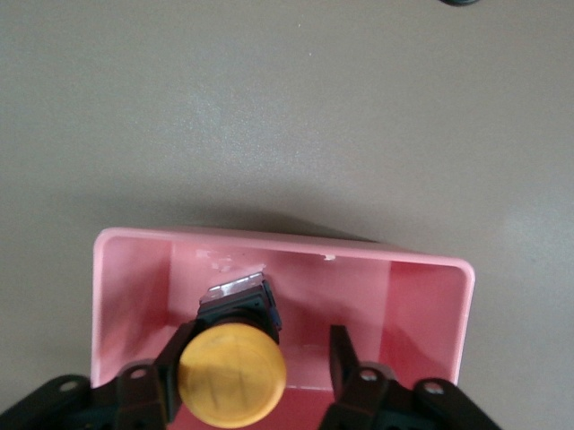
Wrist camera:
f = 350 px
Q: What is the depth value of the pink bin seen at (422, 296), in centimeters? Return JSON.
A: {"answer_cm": 16.8}
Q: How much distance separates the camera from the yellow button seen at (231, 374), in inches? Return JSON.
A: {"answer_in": 4.8}
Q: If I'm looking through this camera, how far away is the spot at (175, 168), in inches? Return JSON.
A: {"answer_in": 7.6}
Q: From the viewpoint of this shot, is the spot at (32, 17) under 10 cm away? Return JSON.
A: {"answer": false}
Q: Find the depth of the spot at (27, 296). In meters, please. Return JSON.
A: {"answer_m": 0.196}
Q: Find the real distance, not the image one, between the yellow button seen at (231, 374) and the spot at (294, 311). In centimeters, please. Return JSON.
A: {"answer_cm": 8.5}
